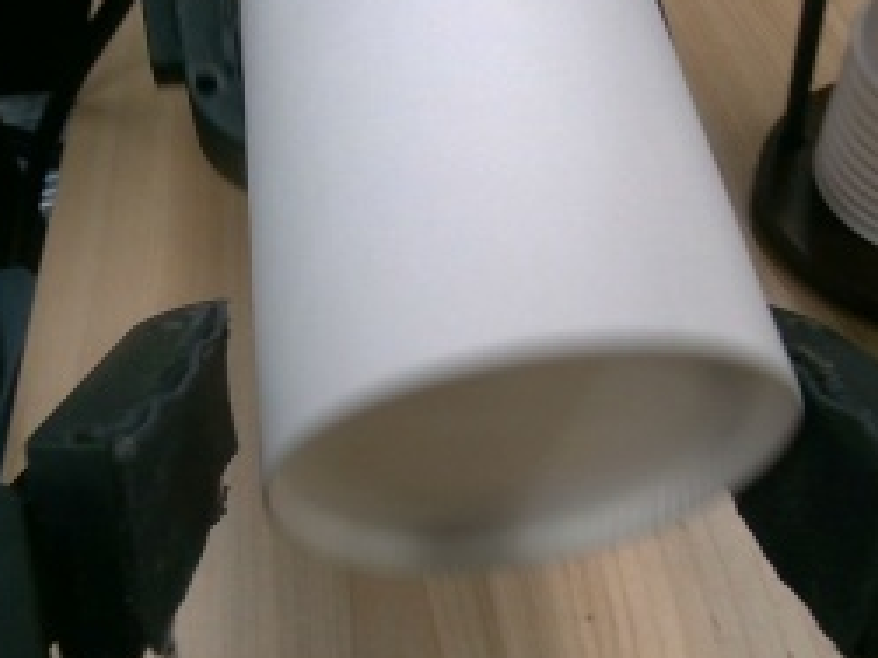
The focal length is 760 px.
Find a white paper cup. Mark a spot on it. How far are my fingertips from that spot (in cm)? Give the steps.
Where the fingertips would meet: pixel (467, 355), depth: about 11.2 cm
White paper cup: pixel (529, 383), depth: about 7.6 cm
Ahead = object depth - fingertip depth = 7.6 - 11.2 = -3.6 cm
Right of the fingertips: about 0.3 cm
Down from the fingertips: about 0.1 cm
Total distance = sqrt(ahead^2 + right^2 + down^2) = sqrt((-3.6)^2 + 0.3^2 + 0.1^2) = 3.6 cm
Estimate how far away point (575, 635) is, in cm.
19.2
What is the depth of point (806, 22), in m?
0.22
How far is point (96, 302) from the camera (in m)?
0.29
